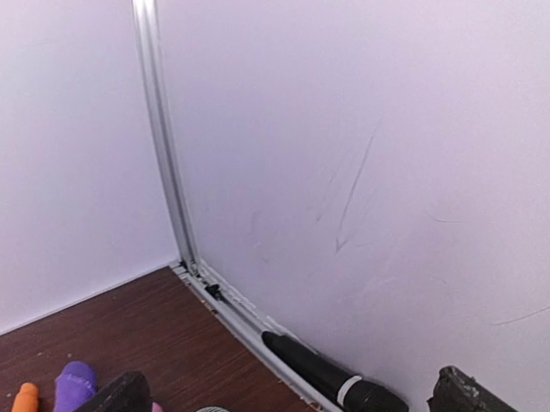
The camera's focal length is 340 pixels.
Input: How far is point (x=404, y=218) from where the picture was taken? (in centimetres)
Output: 23.6 centimetres.
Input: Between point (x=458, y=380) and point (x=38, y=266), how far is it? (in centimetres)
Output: Around 61.3 centimetres, point to point.
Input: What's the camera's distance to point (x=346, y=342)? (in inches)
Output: Its depth is about 13.3 inches.
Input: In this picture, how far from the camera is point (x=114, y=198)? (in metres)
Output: It's about 0.541 metres away.
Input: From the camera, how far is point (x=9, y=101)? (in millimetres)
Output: Approximately 391 millimetres.
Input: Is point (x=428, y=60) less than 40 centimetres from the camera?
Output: Yes.
